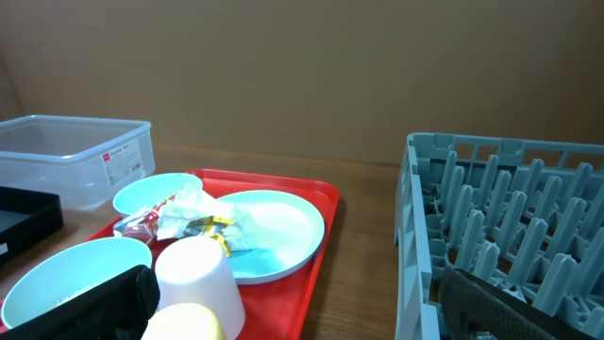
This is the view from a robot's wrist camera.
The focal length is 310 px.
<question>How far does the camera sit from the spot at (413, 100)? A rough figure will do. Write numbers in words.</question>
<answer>Fifty-four centimetres.</answer>
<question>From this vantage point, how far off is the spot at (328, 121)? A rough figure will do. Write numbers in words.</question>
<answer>Sixty centimetres.</answer>
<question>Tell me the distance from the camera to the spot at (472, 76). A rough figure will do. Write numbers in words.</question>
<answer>Fifty centimetres.</answer>
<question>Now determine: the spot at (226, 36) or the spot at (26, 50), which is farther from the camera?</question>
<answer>The spot at (26, 50).</answer>
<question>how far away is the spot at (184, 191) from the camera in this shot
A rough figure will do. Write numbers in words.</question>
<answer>Thirty-five centimetres.</answer>
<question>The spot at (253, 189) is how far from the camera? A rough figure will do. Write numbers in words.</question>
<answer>Fifty-three centimetres.</answer>
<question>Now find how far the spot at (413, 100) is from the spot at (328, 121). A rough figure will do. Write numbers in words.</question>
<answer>Sixteen centimetres.</answer>
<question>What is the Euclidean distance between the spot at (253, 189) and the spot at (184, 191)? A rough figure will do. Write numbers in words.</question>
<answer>Nineteen centimetres.</answer>
